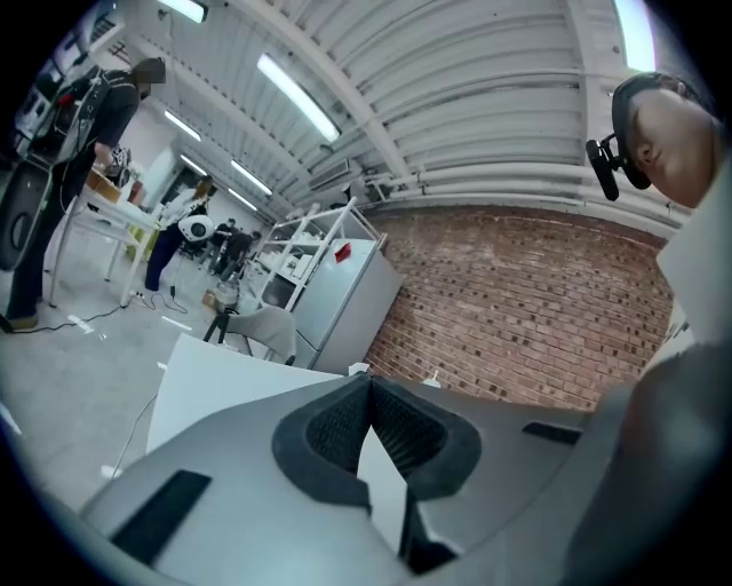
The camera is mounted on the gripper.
Seen from the camera, pixel 273,274 lies at a depth of 7.0 feet.
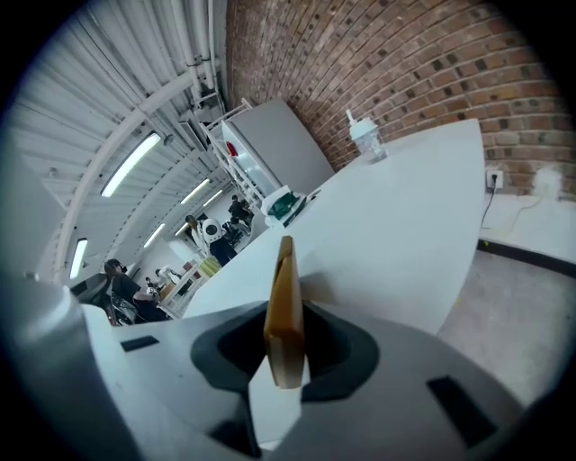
Seen from the camera, pixel 198,176 lies at a depth of 13.0 feet.
